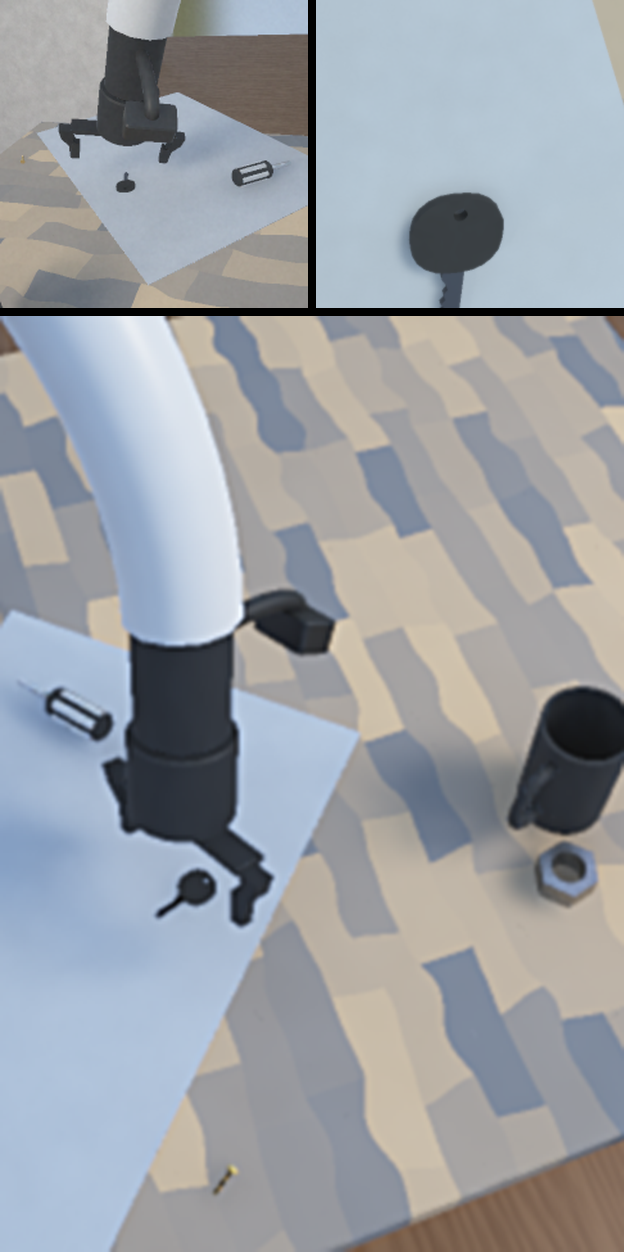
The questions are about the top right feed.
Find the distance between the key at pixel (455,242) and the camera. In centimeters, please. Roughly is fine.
18 centimeters
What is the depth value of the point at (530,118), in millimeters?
171 millimeters
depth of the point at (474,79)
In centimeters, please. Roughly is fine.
16 centimeters
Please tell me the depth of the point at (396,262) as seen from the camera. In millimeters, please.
187 millimeters
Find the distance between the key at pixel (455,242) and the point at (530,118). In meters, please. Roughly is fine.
0.04 meters
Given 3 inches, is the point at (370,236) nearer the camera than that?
No
